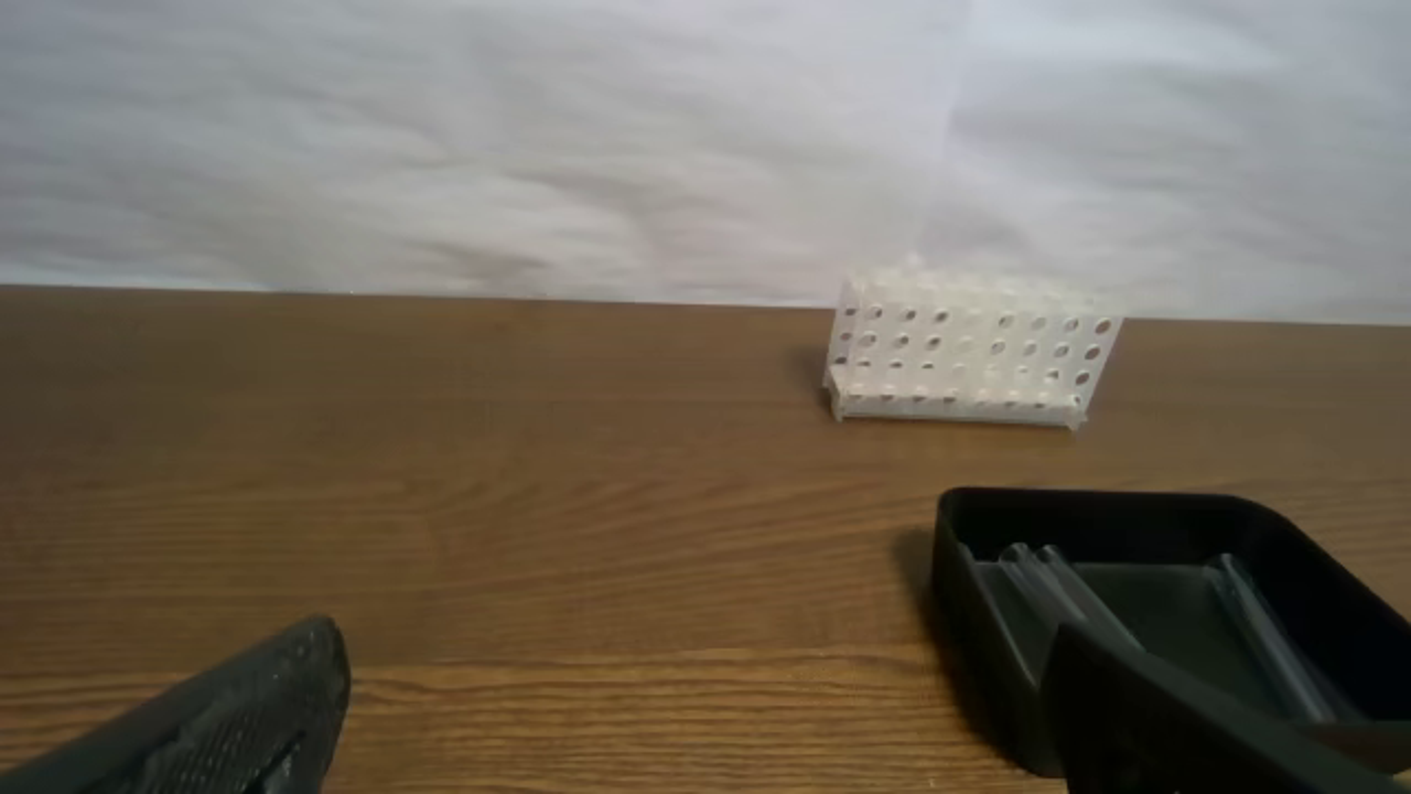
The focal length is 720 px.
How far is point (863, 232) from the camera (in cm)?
62.3
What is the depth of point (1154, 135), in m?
0.60
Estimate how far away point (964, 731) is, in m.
0.29
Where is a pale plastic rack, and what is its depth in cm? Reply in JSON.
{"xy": [966, 349], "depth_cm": 47.6}
